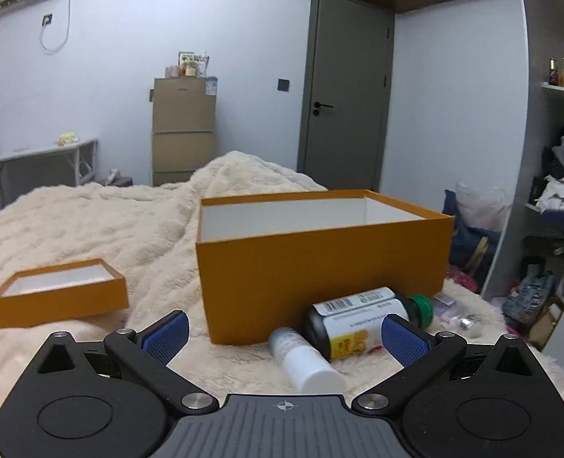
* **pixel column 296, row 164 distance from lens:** 2.34 m
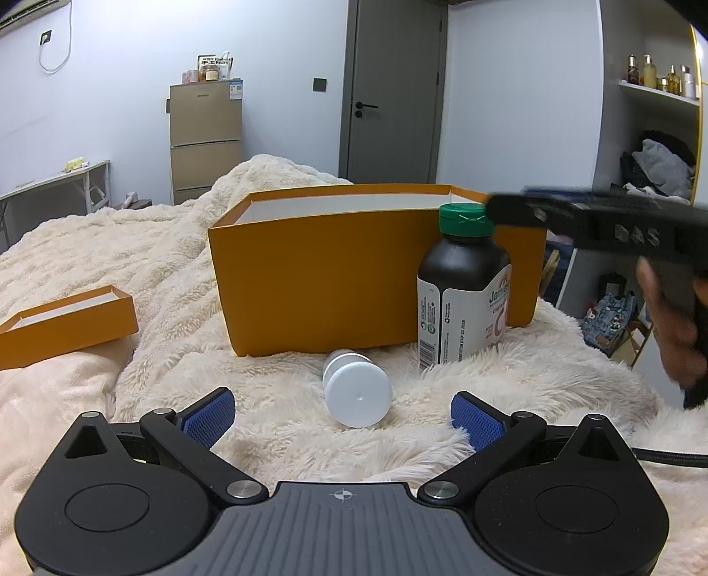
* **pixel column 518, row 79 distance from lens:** 1.34 m
